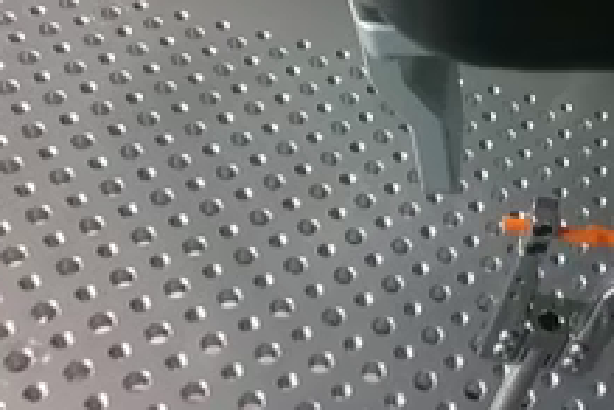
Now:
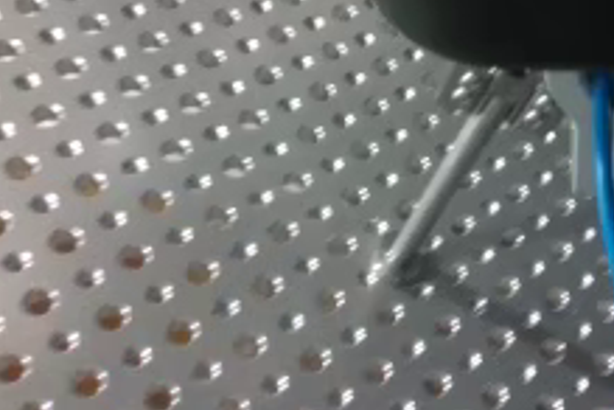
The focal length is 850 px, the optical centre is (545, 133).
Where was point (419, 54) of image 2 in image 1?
[471, 278]
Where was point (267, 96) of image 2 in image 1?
[333, 339]
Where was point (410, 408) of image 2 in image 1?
out of view
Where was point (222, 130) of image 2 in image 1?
[293, 377]
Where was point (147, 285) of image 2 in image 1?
out of view
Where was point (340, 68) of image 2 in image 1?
[399, 302]
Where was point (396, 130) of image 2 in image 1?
[454, 358]
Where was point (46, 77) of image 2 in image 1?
[136, 345]
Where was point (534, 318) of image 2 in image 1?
out of view
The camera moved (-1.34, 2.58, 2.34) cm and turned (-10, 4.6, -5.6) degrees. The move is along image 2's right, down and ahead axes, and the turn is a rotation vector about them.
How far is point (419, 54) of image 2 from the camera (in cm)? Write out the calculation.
Match in image 1: (471, 278)
Lens distortion: small
Without the rotation = (471, 278) rotated by (10, -4.6, 5.6) degrees = (396, 118)
Shift in y = 118 − 54 = 64 px
Pixels from centre = 118 − 133 = -15 px
Depth = (focal length × move down − pixels from centre × move ahead) / shift = (850 × 2.58 − (-15) × 2.34) / 64 = (2193 − (-35.1)) / 64 = 2228.1 / 64 = 34.8 cm
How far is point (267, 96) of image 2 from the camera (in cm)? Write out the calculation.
Match in image 1: (333, 339)
Lens distortion: small
Without the rotation = (333, 339) rotated by (10, -4.6, 5.6) degrees = (253, 165)
Shift in y = 165 − 96 = 69 px
Pixels from centre = 165 − 133 = 32 px
Depth = (focal length × move down − pixels from centre × move ahead) / shift = (850 × 2.58 − 32 × 2.34) / 69 = (2193 − 74.88) / 69 = 2118.12 / 69 = 30.7 cm
